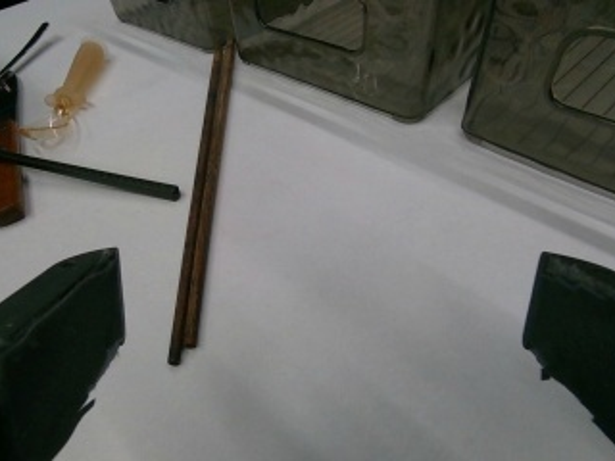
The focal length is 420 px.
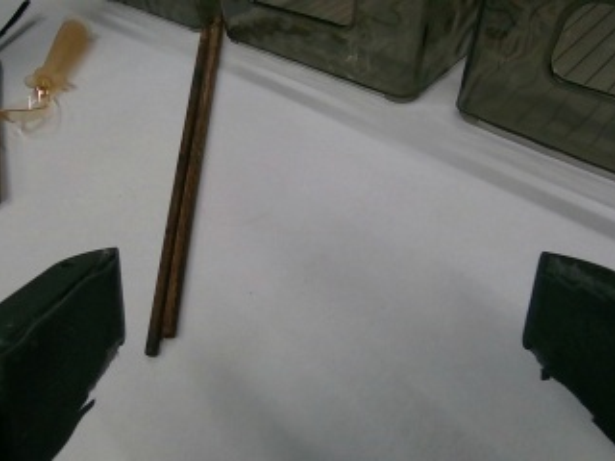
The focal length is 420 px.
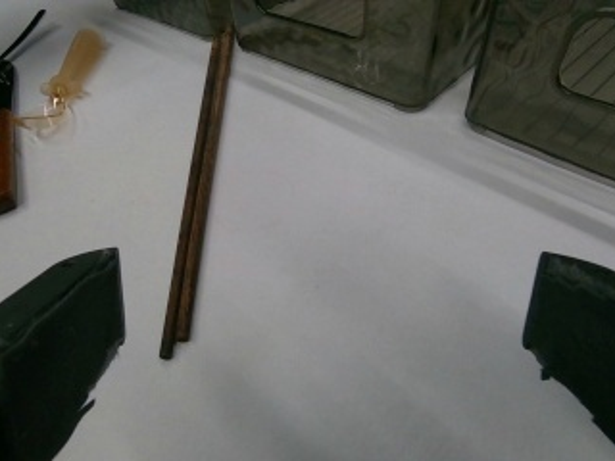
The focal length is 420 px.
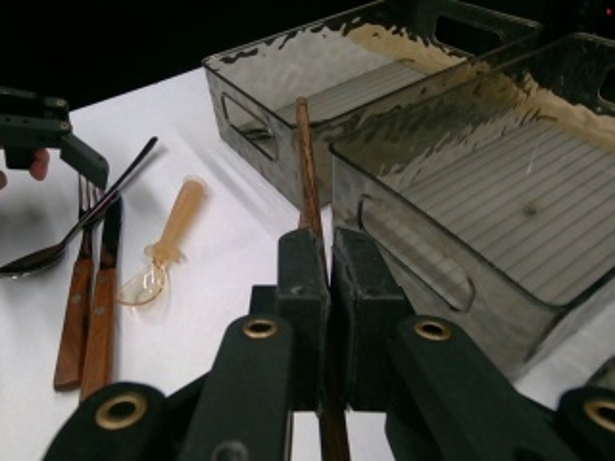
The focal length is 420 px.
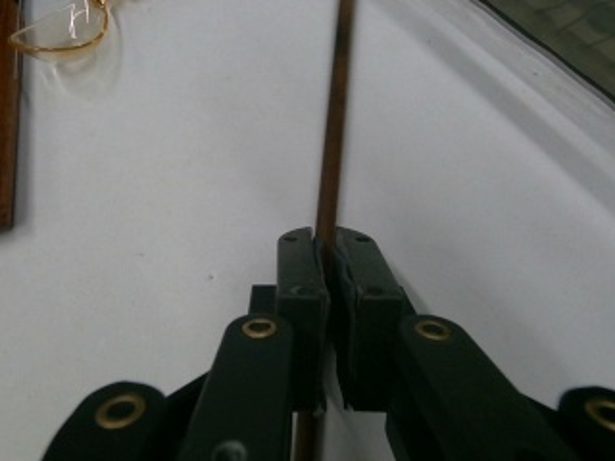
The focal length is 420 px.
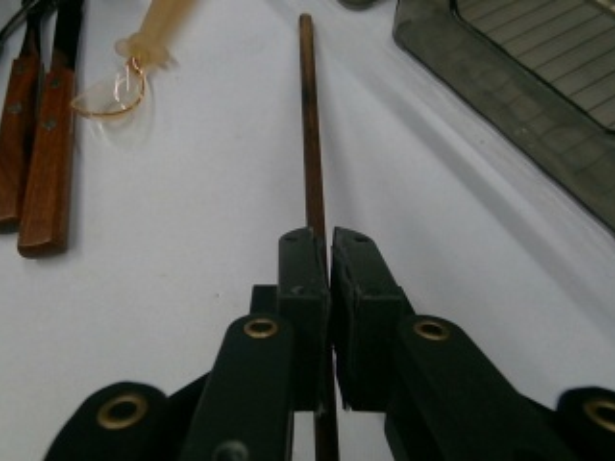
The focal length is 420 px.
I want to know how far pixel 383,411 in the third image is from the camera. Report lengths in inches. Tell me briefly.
4.9 inches from the camera.
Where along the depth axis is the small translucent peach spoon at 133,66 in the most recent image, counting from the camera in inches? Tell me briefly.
7.8 inches or so.
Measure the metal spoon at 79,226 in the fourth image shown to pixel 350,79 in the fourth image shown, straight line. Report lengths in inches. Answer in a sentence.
That's roughly 12.6 inches.
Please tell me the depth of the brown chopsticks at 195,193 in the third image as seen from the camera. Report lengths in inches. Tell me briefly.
Approximately 7.6 inches.
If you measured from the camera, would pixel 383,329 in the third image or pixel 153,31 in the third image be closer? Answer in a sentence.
Pixel 383,329 in the third image is the nearer one.
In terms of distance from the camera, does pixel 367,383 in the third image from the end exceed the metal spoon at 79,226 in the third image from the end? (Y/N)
N.
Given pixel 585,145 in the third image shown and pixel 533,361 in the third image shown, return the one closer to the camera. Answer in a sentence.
Pixel 533,361 in the third image shown is the nearer one.
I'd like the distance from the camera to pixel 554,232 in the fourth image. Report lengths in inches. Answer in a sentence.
It's roughly 11.7 inches from the lens.
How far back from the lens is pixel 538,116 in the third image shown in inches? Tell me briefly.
Depth: 7.3 inches.
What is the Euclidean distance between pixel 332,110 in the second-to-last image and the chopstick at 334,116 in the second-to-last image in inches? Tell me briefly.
About 0.1 inches.
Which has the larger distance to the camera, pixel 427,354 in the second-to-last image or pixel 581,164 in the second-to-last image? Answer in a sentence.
That's pixel 581,164 in the second-to-last image.
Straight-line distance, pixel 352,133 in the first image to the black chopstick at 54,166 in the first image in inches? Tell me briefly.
Roughly 6.5 inches in a straight line.
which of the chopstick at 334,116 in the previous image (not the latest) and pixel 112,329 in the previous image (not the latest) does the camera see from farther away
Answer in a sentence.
The chopstick at 334,116 in the previous image (not the latest) is deeper.
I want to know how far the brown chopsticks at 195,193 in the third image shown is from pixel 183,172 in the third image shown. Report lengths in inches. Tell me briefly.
~0.8 inches
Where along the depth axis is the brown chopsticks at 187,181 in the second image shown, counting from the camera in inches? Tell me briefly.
Somewhere near 7.5 inches.
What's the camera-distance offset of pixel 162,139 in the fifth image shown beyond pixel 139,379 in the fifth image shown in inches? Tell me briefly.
1.2 inches, approximately.
